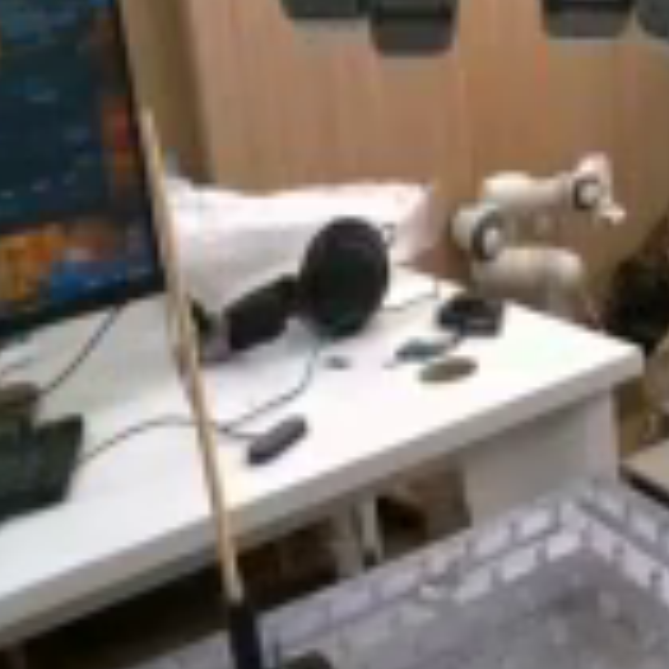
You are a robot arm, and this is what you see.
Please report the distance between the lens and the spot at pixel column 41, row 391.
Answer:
That's 105.3 centimetres.
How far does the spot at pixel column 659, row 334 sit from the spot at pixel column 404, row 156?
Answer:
About 97.8 centimetres.
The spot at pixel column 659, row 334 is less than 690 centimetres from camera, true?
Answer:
Yes.
